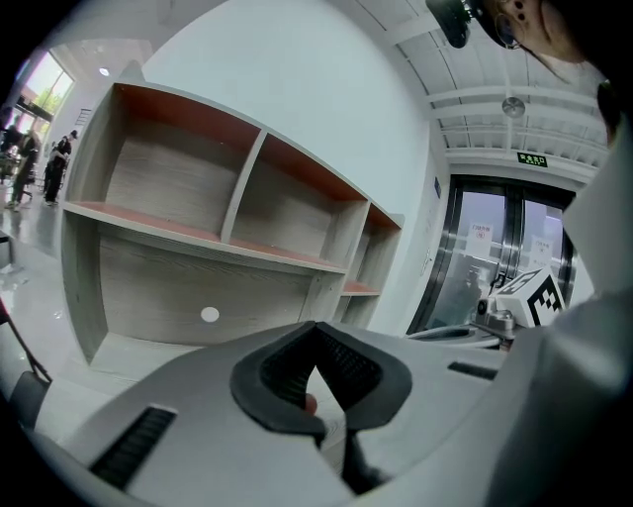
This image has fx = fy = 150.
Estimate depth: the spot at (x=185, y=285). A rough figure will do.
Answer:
Close to 29 centimeters.
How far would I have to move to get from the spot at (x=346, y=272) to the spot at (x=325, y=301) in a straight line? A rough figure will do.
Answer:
Looks like 11 centimeters.
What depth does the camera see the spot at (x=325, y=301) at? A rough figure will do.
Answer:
I'd say 43 centimeters.
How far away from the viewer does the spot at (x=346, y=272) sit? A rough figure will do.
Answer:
That's 40 centimeters.
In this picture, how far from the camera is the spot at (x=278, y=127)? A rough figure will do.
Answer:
32 centimeters from the camera.
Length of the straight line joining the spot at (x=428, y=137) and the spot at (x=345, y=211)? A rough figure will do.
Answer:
It comes to 122 centimeters.
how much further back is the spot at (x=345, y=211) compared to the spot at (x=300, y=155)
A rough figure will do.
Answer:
Estimated 18 centimeters.
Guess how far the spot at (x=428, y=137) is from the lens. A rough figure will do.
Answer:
Roughly 85 centimeters.
